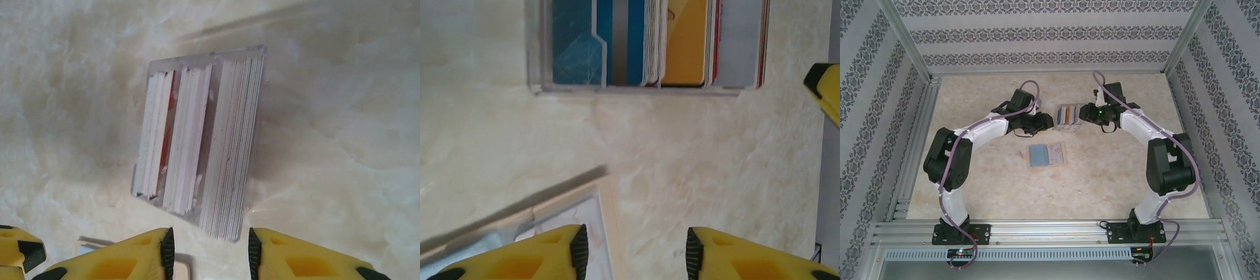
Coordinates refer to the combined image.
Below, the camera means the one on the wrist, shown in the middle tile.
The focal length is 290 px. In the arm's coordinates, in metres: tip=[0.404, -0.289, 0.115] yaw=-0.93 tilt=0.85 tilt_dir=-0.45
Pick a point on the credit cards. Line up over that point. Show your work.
Credit cards: pixel (684, 20)
Where the gripper would land: (514, 181)
Offset right in the image ≈ 0.069 m
Offset up in the image ≈ 0.088 m
Image right, in the arm's axes = (cos(yaw), sin(yaw)) = (cos(-0.93), sin(-0.93)) = (0.598, -0.802)
Image up, in the arm's axes = (-sin(yaw), cos(yaw)) = (0.802, 0.598)
Move = offset right × image right + offset up × image up = 0.069 × (0.598, -0.802) + 0.088 × (0.802, 0.598) = (0.112, -0.003) m
Goal = tip + move = (0.404, -0.289) + (0.112, -0.003) = (0.516, -0.292) m
Length of the move = √(0.112² + (-0.003)²) = 0.112 m
Already lined up (within 0.02 m)? 0.112 ≥ 0.02, so no
